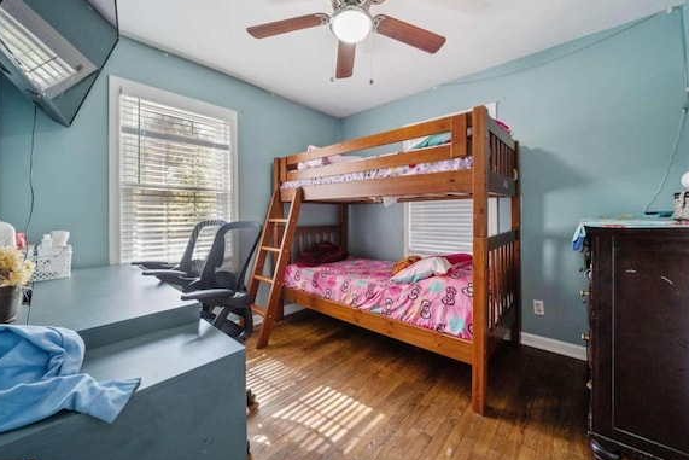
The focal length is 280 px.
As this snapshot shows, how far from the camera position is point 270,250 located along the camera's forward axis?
9.25 feet

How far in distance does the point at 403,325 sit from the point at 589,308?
107cm

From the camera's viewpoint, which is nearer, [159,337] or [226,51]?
[159,337]

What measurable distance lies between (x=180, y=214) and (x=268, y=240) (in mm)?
863

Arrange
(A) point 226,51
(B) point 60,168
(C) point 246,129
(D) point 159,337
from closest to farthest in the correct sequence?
1. (D) point 159,337
2. (B) point 60,168
3. (A) point 226,51
4. (C) point 246,129

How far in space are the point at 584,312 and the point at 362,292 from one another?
68.5 inches

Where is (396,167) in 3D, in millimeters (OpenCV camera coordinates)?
(389, -467, 2088)

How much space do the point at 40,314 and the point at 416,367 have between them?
2.14 meters

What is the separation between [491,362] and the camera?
86.6 inches

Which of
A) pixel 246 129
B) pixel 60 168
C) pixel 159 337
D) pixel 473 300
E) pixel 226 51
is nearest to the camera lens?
pixel 159 337

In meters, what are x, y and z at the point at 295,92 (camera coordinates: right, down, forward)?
(-0.54, -1.52, 3.14)

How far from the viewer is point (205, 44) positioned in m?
2.30

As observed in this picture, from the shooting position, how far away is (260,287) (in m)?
3.09

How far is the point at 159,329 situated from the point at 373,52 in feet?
8.10

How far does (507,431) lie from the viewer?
1.50 m

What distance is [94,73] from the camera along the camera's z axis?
5.82ft

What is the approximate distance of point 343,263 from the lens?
3144 mm

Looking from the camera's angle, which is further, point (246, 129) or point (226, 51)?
point (246, 129)

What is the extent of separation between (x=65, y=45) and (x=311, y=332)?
8.59 feet

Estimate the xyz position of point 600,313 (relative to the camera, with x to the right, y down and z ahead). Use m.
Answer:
(1.11, 0.36, 1.20)

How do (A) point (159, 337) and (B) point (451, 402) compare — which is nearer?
(A) point (159, 337)

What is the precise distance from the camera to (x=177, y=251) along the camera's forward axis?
253 cm

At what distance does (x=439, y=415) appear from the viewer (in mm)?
1637
